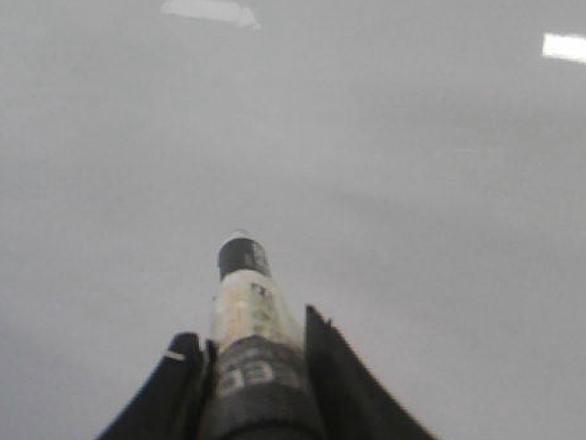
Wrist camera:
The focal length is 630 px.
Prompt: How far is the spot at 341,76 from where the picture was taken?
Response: 345 millimetres.

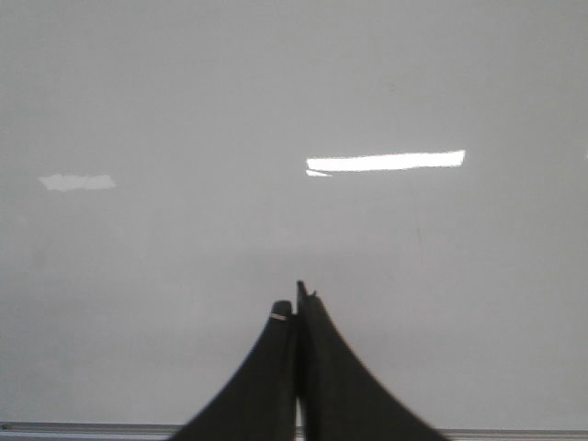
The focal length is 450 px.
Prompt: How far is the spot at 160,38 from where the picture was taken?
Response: 376 millimetres.

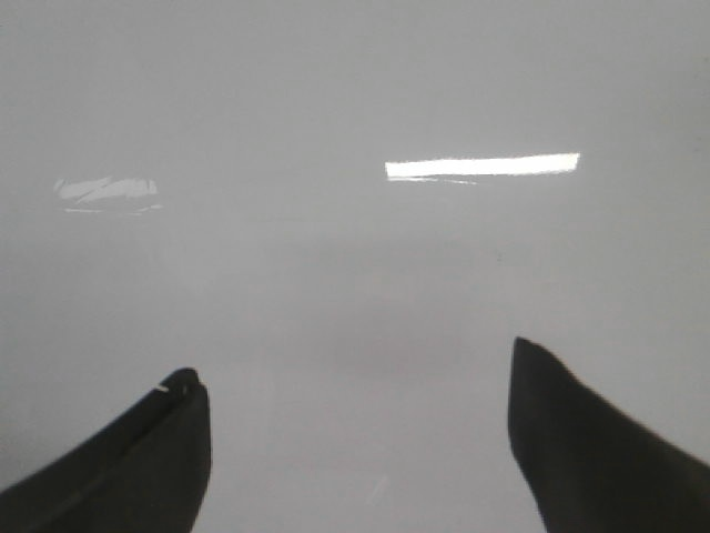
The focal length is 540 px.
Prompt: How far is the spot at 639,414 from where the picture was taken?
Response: 385 millimetres.

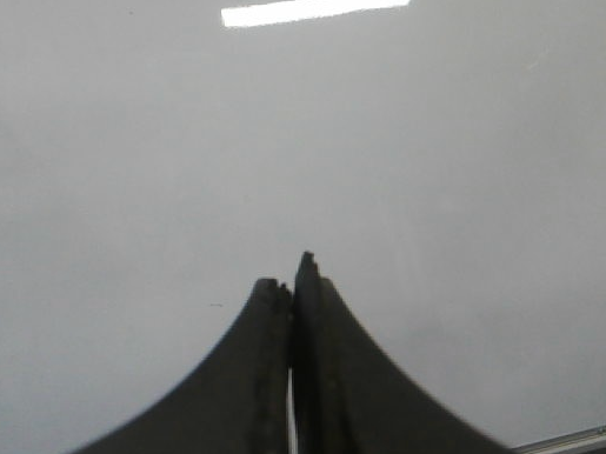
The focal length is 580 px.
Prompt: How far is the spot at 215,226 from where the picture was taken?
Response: 356 millimetres.

